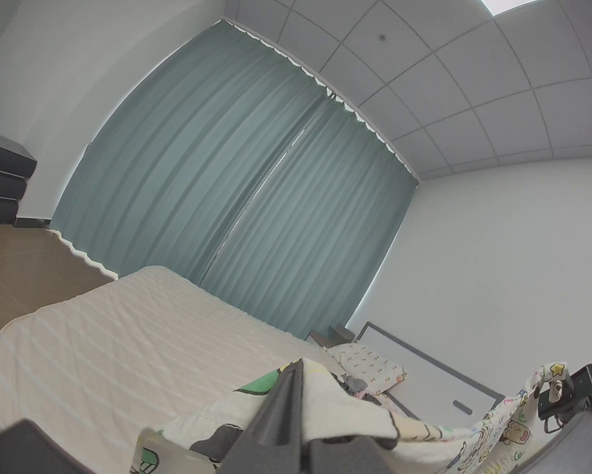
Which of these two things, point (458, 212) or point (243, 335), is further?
point (458, 212)

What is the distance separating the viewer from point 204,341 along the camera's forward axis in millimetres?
782

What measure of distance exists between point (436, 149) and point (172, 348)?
2901mm

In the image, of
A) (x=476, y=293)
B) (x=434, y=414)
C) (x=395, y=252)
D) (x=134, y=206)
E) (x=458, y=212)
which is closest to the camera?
(x=434, y=414)

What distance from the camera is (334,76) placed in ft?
6.361

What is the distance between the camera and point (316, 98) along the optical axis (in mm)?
2063

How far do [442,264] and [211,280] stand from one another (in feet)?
7.093

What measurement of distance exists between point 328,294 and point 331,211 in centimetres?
89.8

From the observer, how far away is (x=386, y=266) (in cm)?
225.4

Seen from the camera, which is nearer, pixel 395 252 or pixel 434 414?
pixel 434 414

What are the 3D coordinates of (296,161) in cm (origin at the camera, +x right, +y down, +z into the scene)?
(0.7, -76.0, 199.4)

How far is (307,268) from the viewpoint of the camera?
204.3 cm

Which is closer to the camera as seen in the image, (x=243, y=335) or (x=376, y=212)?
(x=243, y=335)

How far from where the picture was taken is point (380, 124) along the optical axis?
2207mm

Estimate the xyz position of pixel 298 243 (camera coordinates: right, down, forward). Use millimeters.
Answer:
(25, 68, 2007)

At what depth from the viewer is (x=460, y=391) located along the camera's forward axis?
2.699ft

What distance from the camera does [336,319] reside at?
2.179m

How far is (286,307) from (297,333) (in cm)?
33.1

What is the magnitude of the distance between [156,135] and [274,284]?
1813 mm

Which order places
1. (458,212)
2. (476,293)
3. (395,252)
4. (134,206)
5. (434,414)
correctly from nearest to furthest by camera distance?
1. (434,414)
2. (476,293)
3. (134,206)
4. (458,212)
5. (395,252)

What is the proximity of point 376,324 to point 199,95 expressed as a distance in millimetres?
2911

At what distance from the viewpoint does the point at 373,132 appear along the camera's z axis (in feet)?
7.670

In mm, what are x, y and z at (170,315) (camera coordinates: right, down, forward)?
(-599, 354, 814)
